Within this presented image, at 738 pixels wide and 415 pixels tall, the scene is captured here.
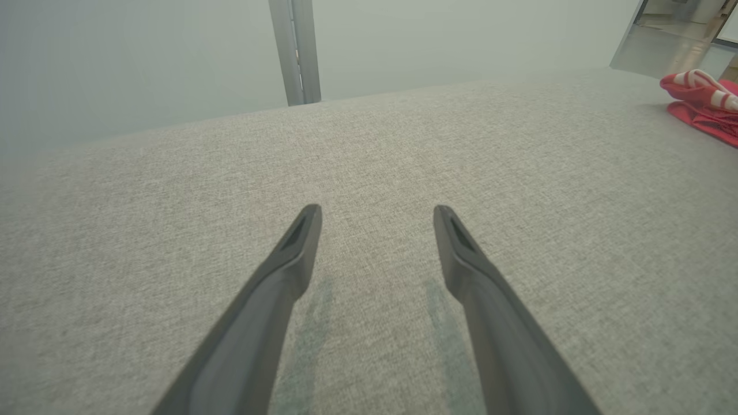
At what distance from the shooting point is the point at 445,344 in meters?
0.107

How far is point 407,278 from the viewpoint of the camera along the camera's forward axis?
0.418ft

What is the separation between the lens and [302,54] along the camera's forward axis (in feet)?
1.811

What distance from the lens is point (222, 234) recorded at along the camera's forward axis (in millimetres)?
146

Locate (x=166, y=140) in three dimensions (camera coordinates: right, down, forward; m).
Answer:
(-0.170, -0.049, 0.236)

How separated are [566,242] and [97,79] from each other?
2.160ft

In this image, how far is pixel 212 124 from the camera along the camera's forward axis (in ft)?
0.864

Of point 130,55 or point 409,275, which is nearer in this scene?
point 409,275

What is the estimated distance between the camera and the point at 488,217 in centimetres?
15.7

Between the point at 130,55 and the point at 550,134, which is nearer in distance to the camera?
the point at 550,134

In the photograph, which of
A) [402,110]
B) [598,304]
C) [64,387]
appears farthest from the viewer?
[402,110]

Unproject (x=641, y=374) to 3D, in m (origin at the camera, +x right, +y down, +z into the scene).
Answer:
(0.104, 0.067, 0.100)

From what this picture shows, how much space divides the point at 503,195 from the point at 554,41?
854 mm

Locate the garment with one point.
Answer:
[701, 101]

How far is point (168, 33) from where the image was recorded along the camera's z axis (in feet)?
1.462

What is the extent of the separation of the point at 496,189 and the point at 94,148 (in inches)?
12.50

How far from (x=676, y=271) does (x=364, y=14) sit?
59.7cm

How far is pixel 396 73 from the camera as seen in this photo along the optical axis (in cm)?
64.8
